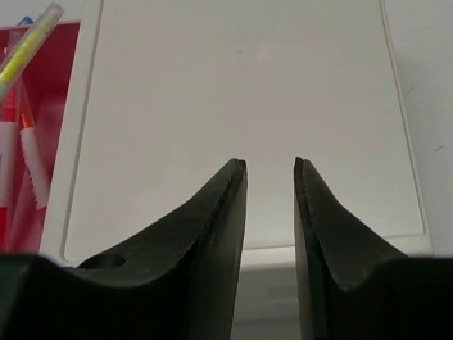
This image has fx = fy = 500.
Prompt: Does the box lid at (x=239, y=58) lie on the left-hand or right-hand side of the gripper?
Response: left

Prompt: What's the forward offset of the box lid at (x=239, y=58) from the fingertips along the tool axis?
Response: 107 millimeters

